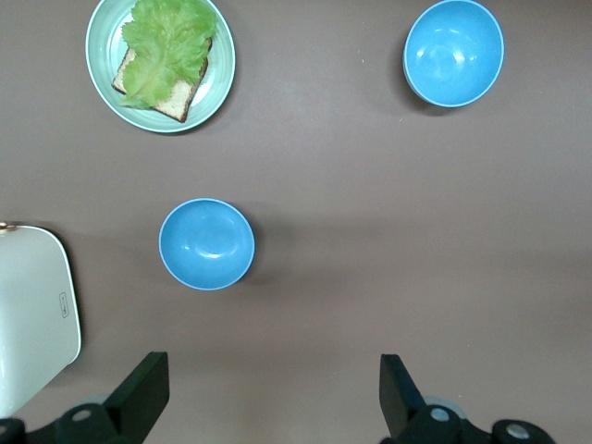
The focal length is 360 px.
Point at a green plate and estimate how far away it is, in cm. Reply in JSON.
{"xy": [105, 45], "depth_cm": 48.6}
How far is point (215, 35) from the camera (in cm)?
49.5
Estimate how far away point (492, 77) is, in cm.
47.8
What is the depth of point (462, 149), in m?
0.545
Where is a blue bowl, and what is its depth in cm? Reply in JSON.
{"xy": [453, 55], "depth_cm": 50.8}
